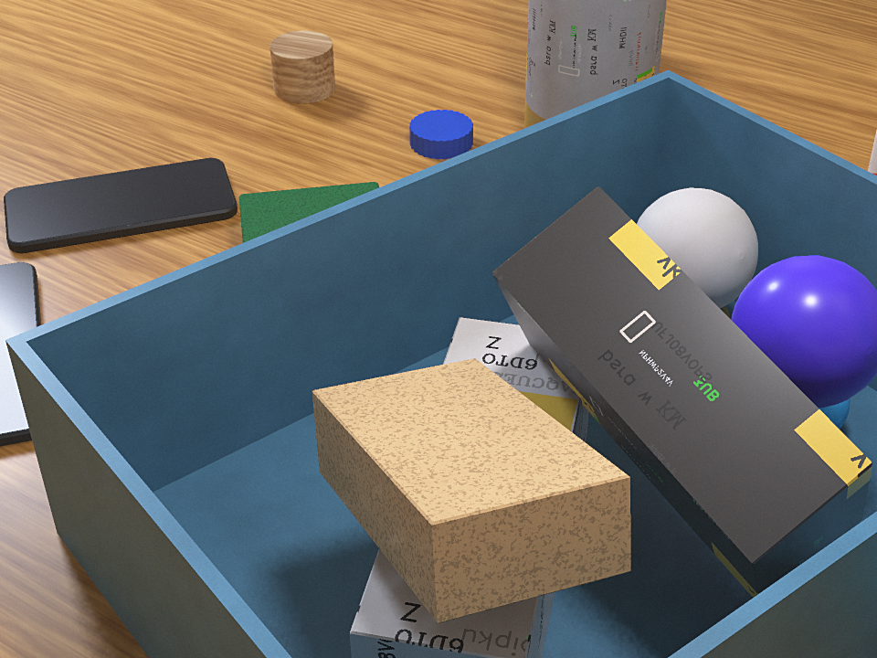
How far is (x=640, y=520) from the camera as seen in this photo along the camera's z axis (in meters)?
0.645

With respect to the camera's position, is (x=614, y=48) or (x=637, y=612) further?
(x=614, y=48)

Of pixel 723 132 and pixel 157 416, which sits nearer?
pixel 157 416

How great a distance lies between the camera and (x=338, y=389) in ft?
1.814

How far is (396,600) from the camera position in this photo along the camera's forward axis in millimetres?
520

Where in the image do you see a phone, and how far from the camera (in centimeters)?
(118,205), 86.0 centimeters

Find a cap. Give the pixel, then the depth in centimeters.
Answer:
[441,133], 91.6 centimeters

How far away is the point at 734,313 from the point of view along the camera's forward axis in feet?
1.901

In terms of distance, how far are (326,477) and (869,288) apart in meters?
0.242

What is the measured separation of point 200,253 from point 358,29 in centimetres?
32.5

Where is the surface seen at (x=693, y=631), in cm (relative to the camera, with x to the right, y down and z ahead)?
(11.3, 13.4, 59.2)

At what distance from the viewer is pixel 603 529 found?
1.529 ft

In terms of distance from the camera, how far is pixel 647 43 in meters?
0.842

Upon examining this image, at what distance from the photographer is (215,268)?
0.616 meters

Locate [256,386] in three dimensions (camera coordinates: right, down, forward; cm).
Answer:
(-9.2, 2.9, 67.1)

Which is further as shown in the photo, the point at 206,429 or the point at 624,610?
the point at 206,429

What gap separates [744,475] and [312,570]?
0.216m

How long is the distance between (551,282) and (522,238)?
0.190m

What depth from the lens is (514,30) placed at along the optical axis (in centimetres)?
107.4
